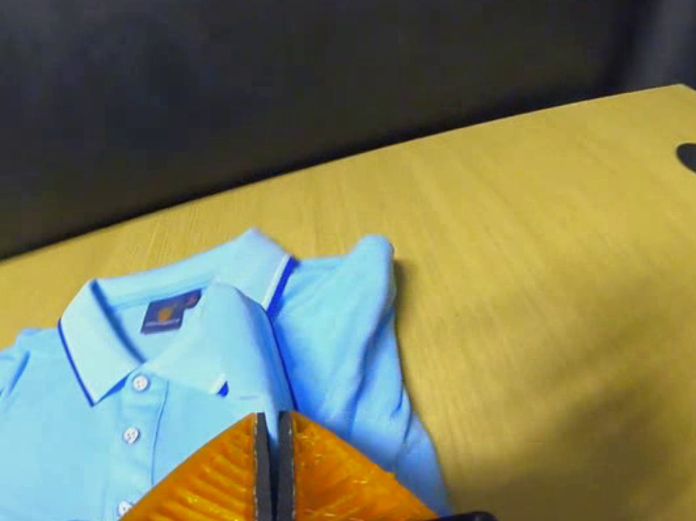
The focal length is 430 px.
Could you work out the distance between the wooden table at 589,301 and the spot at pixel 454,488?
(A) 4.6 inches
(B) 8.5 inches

(A)

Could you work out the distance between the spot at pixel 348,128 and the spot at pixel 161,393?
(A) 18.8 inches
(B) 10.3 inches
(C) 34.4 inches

(B)

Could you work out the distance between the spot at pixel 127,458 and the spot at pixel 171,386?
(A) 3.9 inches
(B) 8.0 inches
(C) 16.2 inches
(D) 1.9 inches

(D)

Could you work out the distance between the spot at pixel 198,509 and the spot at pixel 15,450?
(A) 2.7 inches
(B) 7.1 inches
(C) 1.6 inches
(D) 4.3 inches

(B)

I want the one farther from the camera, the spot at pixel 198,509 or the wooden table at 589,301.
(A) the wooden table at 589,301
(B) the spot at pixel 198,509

(A)

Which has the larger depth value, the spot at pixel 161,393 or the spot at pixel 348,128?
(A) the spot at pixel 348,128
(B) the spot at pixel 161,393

(A)

